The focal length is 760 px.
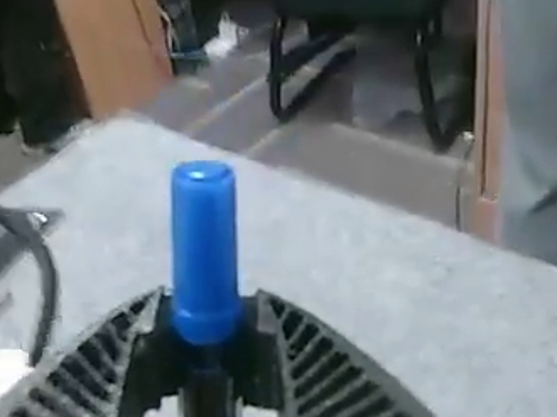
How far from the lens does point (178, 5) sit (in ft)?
7.164

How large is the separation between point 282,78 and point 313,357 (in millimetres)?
1894

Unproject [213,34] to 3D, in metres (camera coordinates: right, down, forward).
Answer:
(-0.196, -0.525, 2.291)

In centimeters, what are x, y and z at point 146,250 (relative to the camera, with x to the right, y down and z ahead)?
(-10.3, 3.3, 59.3)

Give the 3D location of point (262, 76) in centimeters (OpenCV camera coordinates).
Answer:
(-4.4, -35.8, 206.8)

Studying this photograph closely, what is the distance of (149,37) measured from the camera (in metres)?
2.017

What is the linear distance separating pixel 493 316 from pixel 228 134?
56.51 inches

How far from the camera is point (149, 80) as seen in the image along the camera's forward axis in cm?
207.3

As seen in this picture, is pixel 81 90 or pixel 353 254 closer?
pixel 353 254

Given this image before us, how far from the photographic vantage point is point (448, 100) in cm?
185.6

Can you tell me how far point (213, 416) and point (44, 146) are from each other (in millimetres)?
1941

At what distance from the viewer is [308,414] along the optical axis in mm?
100

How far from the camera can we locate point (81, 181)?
67.0 cm

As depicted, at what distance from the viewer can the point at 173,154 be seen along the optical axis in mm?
684

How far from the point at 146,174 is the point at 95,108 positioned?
4.573ft

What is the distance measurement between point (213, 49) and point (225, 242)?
215.5cm

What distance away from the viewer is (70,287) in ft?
1.879

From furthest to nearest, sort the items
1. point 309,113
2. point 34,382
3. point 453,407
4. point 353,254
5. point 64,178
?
point 309,113 → point 64,178 → point 353,254 → point 453,407 → point 34,382

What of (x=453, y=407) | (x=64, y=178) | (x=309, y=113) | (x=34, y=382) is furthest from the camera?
(x=309, y=113)

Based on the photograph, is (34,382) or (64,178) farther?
(64,178)

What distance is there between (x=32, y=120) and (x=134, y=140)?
1310 mm

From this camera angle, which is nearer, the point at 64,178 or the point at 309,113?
the point at 64,178

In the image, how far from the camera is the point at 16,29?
1.789 metres
